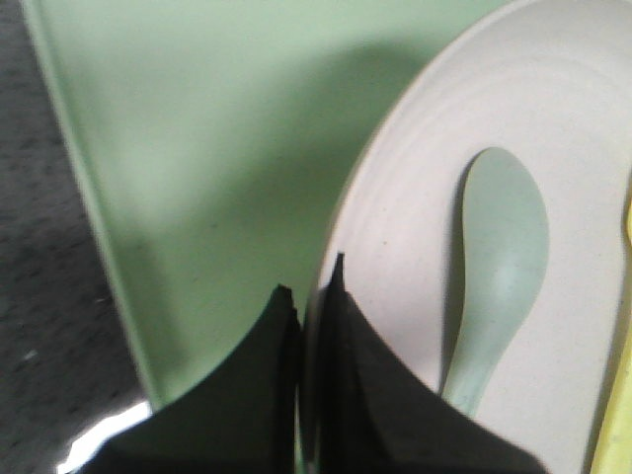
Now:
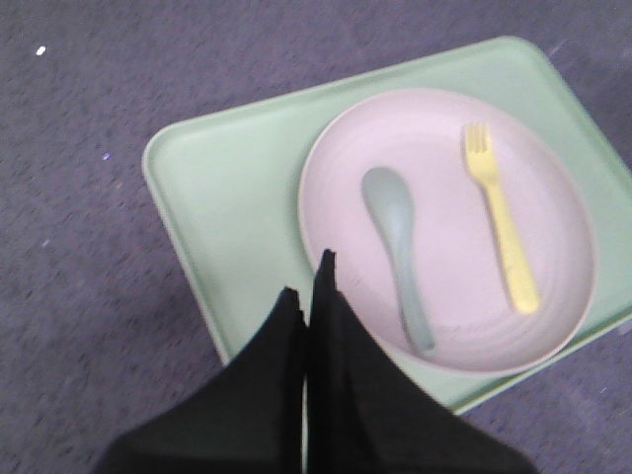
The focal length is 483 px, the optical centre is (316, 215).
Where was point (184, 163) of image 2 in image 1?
out of view
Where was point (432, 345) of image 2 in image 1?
hidden
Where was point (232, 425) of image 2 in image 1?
on the gripper
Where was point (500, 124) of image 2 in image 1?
out of view
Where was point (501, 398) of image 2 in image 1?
hidden
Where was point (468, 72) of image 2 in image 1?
out of view
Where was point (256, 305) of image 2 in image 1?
[199, 199]
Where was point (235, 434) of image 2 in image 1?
on the gripper
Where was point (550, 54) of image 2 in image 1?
out of view
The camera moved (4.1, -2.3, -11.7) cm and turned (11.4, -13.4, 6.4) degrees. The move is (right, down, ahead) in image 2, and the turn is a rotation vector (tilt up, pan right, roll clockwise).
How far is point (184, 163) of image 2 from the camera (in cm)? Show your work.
In image 1: out of view, so can't triangulate
Depth: about 34.8 cm
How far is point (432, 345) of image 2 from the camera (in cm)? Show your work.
In image 1: hidden, so can't triangulate
Depth: about 33.1 cm
